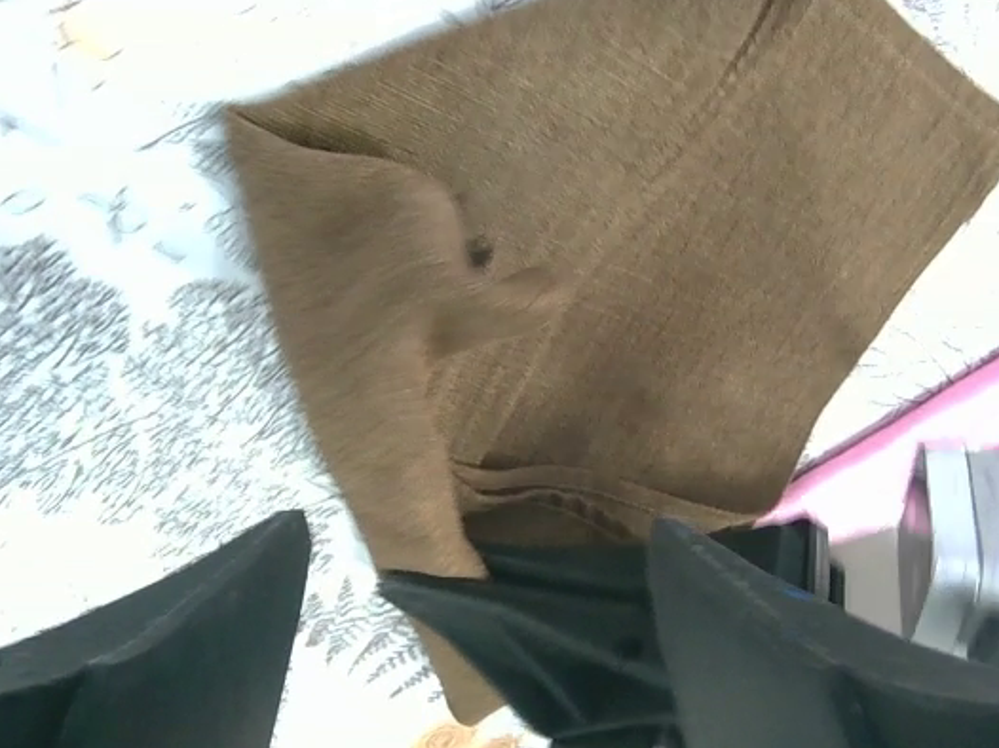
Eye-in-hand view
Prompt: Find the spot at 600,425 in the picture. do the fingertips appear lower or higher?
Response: Lower.

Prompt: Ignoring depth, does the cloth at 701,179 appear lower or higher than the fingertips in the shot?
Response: Higher.

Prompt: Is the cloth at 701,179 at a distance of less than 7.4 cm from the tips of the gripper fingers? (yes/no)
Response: No.

